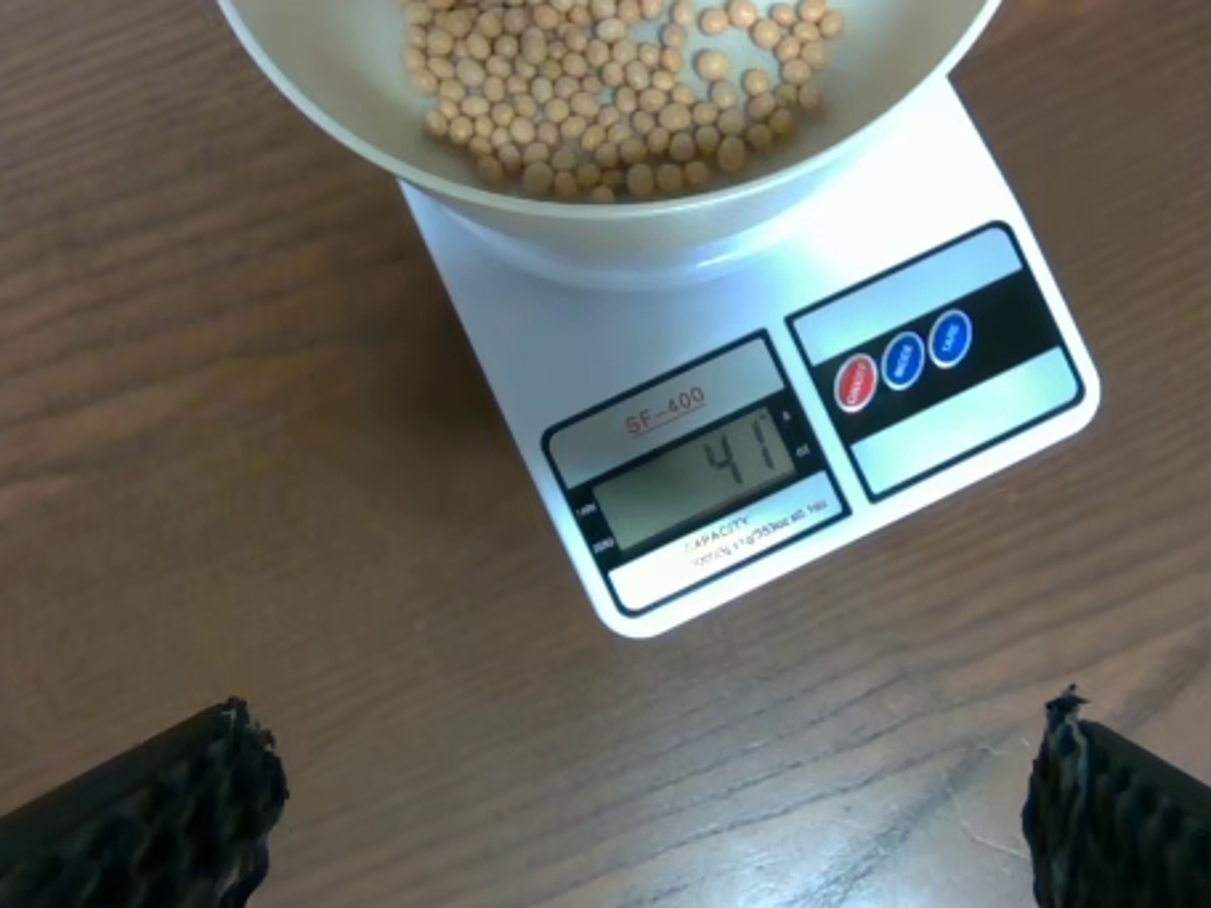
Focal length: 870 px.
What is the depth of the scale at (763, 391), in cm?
23.8
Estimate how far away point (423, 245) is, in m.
0.260
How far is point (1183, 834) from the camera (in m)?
0.075
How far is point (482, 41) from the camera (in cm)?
21.7
